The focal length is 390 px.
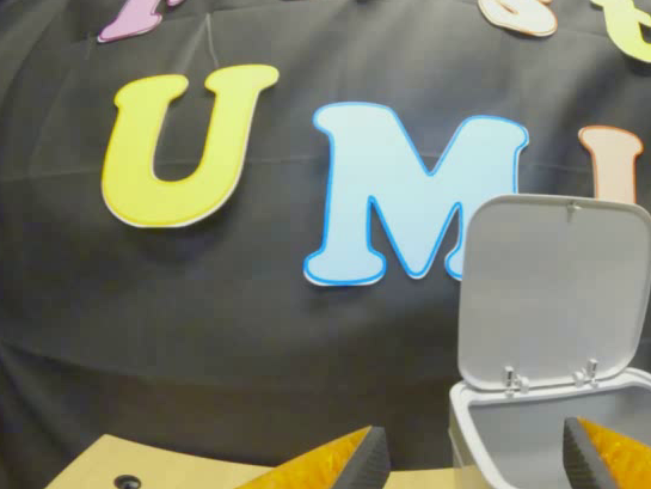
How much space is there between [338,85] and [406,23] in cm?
21.9

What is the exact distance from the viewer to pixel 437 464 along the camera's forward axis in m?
0.560

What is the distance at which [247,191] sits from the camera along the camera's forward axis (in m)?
0.613

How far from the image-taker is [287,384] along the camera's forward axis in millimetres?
586

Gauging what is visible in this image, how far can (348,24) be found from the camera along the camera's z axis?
63.6 centimetres

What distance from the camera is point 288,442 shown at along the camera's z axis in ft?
1.917

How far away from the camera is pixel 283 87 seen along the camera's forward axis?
2.055ft

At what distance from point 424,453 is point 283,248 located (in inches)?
18.22

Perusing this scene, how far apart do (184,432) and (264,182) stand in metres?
0.520

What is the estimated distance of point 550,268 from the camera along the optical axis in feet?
1.033

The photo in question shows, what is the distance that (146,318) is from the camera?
2.002 feet

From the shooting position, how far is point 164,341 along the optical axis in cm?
60.6

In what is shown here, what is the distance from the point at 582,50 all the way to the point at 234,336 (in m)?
0.974

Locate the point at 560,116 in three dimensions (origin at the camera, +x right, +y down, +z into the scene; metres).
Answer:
(0.433, -0.297, 0.601)

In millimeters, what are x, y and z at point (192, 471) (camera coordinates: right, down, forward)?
(-290, 440, 556)

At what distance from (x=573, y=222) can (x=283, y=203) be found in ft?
1.410

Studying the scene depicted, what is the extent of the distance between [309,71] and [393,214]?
0.335 metres

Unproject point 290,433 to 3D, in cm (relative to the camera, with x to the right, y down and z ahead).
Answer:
(-8.6, 35.5, 58.4)
